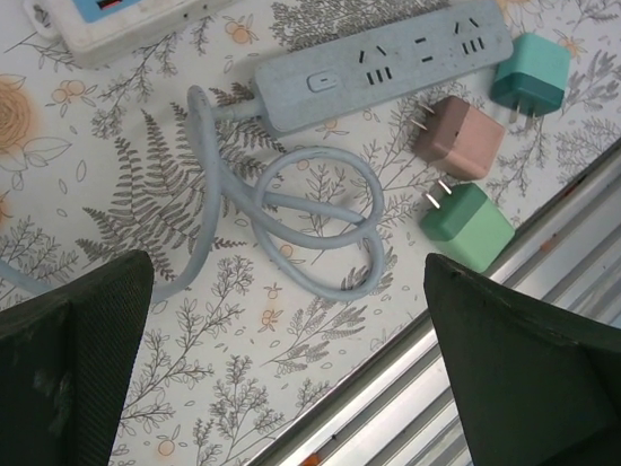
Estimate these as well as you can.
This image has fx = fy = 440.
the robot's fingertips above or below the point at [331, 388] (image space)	Above.
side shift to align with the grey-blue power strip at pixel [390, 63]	6cm to the right.
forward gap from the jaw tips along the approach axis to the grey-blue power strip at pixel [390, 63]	16cm.
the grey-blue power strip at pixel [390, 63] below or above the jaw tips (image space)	Above.
